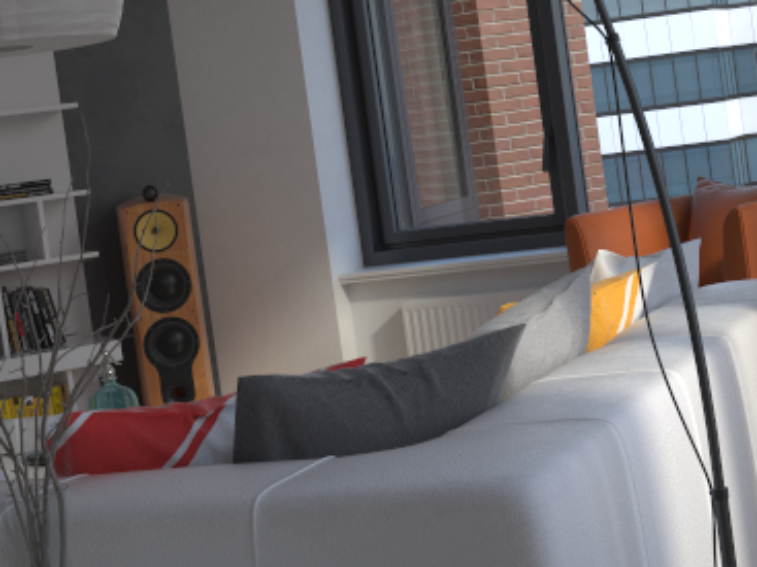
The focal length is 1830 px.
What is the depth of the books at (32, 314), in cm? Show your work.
Edge pixels: (32, 285), (32, 351)
Physical size ~ 26.4 cm
Apparent size = 351 - 285 = 66 px
Depth = focal length * physical size / apparent size = 1830 * 26.4 / 66 = 732.0 cm
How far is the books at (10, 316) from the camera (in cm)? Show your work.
Edge pixels: (5, 286), (13, 355)
Physical size ~ 27.9 cm
Apparent size = sqrt((13 - 5)**2 + (355 - 286)**2) = 69 px
Depth = focal length * physical size / apparent size = 1830 * 27.9 / 69 = 740.0 cm
